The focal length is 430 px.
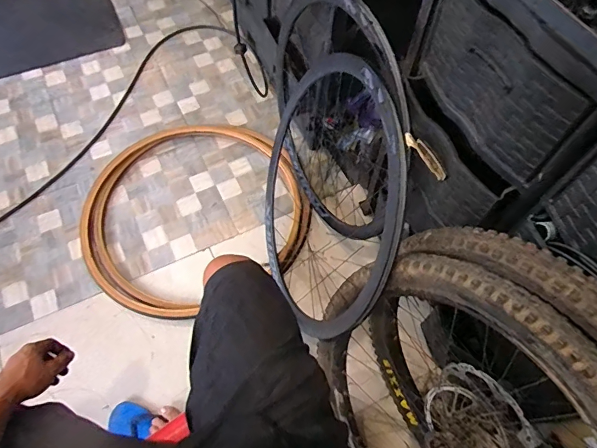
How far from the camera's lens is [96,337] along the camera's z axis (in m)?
1.155

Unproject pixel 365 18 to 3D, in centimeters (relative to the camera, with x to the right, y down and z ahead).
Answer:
(13.3, -40.4, 83.5)

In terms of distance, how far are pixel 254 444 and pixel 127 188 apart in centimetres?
108.3

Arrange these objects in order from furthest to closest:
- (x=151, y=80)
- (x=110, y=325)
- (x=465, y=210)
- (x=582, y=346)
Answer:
(x=151, y=80) → (x=110, y=325) → (x=465, y=210) → (x=582, y=346)

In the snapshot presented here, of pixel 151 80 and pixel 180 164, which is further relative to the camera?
pixel 151 80

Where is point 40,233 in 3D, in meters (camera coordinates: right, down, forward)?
(-0.762, 0.027, 1.292)

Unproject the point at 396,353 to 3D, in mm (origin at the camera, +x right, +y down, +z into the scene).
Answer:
(238, 314, 1023)

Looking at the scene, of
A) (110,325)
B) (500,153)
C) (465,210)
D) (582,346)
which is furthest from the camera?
(110,325)

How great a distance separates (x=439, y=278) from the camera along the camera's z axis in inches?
26.09

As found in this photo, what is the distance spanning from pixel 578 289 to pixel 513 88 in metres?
0.290

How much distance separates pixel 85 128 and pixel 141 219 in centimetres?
39.7

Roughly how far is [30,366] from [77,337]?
1.860 feet

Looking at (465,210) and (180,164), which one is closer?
(465,210)

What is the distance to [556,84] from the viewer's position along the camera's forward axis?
1.753ft

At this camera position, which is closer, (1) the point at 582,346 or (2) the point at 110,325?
(1) the point at 582,346

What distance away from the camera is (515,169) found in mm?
666

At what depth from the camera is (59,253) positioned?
1.261m

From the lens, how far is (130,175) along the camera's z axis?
1.386 meters

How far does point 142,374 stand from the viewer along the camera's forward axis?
3.650 ft

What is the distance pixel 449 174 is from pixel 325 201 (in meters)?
0.593

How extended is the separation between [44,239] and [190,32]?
0.965m

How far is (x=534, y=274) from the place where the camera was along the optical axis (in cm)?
57.9

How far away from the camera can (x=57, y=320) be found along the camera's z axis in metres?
1.176
